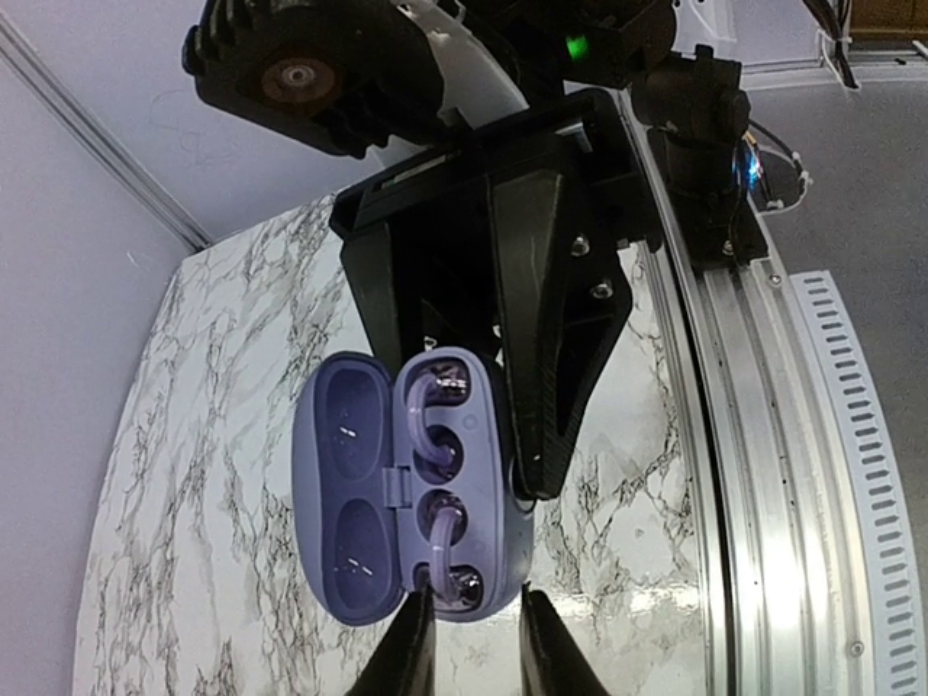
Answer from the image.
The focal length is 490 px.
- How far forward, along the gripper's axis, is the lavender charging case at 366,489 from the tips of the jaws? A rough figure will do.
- approximately 0.02 m
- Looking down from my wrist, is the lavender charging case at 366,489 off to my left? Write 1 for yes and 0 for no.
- 1
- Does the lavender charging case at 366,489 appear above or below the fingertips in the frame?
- above
